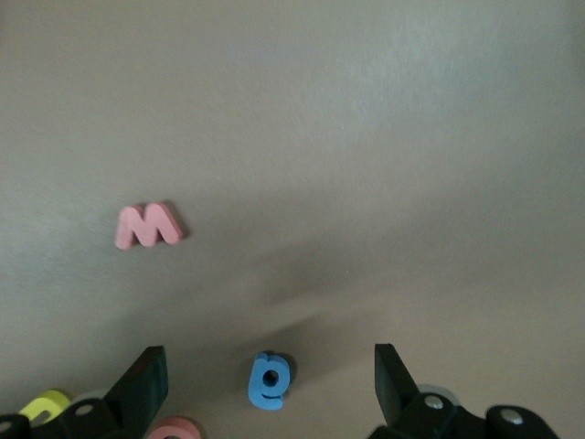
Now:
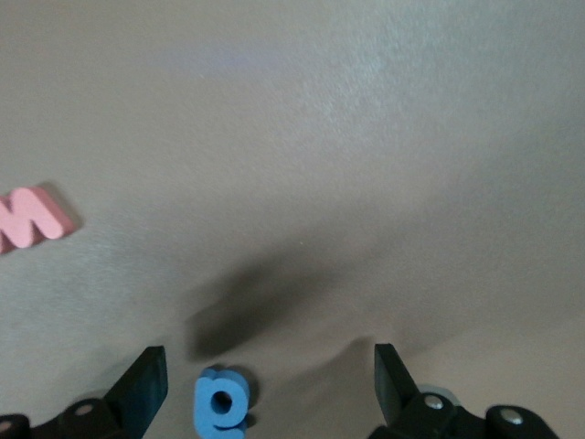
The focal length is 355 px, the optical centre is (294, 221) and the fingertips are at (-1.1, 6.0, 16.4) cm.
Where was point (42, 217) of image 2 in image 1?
[165, 226]
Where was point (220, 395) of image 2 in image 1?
[270, 373]
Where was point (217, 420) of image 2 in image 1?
[265, 390]
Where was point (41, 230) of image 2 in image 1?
[163, 236]
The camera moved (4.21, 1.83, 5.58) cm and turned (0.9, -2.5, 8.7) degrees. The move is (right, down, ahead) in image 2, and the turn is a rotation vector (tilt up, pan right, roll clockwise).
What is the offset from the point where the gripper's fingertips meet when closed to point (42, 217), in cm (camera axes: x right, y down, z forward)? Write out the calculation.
Same point in image 1: (165, 226)
Lens distortion: small
With the camera's turn undone = (165, 226) rotated by (-0.9, 2.5, -8.7) degrees = (185, 249)
Disparity in x = 185 - 42 = 143 px
Pixels from centre = 185 - 294 = -109 px
Depth = (focal length × move right - pixels from centre × move ahead) / disparity = (355 × 4.21 - (-109) × 5.58) / 143 = (1494.55 - (-608.22)) / 143 = 2102.77 / 143 = 14.7 cm
Right of the camera ≈ -10.6 cm
Down from the camera ≈ -0.2 cm
Offset = (right, down, depth) - fingertips = (-10.6, -0.2, 14.7) - (-1.1, 6.0, 16.4) = (-9.5, -6.2, -1.7) cm
Between the fingers? no
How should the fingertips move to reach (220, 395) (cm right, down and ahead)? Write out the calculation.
Same point in image 1: (270, 373)
Lens distortion: small
With the camera's turn undone = (270, 373) rotated by (-0.9, 2.5, -8.7) degrees = (309, 380)
Disparity in x = 309 - 220 = 89 px
Pixels from centre = 309 - 294 = 15 px
Depth = (focal length × move right - pixels from centre × move ahead) / disparity = (355 × 4.21 - 15 × 5.58) / 89 = (1494.55 - 83.7) / 89 = 1410.85 / 89 = 15.9 cm
Right of the camera ≈ -3.3 cm
Down from the camera ≈ 8.0 cm
Offset = (right, down, depth) - fingertips = (-3.3, 8.0, 15.9) - (-1.1, 6.0, 16.4) = (-2.2, 2.0, -0.5) cm
Between the fingers? maybe
